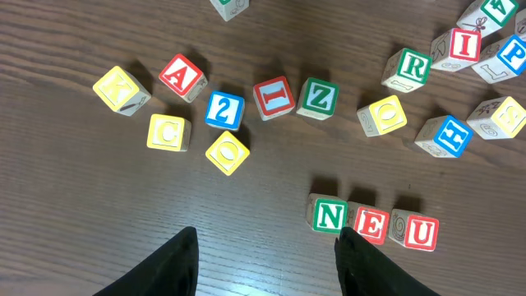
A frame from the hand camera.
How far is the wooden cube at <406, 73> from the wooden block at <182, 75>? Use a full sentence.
The wooden cube at <406, 73> and the wooden block at <182, 75> sit about 20.6 cm from each other.
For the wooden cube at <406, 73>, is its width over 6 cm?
No
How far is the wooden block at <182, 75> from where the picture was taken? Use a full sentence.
The z-distance from the camera to the wooden block at <182, 75> is 23.6 cm.
